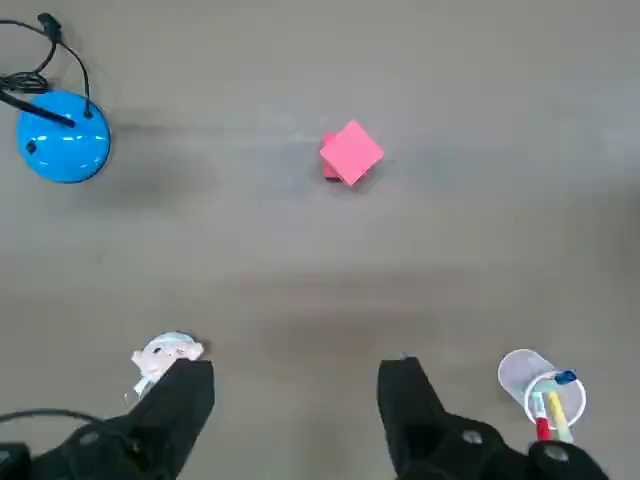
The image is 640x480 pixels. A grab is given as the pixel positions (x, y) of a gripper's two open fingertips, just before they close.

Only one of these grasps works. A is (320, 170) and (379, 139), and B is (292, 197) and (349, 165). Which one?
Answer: A

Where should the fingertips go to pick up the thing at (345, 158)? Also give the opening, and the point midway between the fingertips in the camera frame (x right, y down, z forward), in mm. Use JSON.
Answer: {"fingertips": [[327, 176], [372, 134]], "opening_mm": 81, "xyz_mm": [36, -118, 517]}

